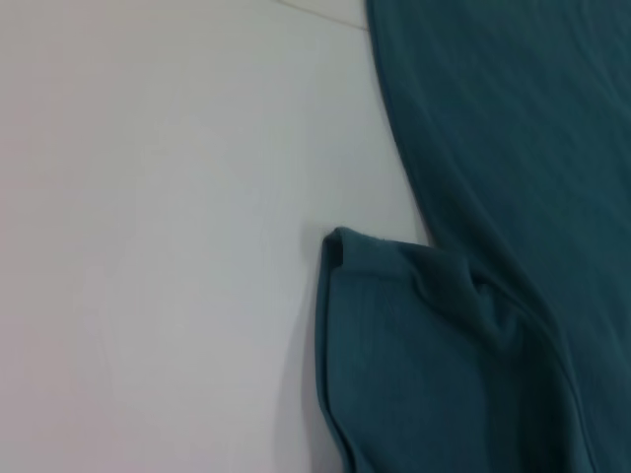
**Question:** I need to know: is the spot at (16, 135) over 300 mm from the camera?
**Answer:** No.

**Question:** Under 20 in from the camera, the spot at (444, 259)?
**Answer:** Yes.

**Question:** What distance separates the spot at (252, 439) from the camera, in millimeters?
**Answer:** Approximately 197 mm.

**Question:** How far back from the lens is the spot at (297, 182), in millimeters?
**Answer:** Approximately 257 mm.

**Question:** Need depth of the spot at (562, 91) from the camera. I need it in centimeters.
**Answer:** Approximately 36.8 cm.

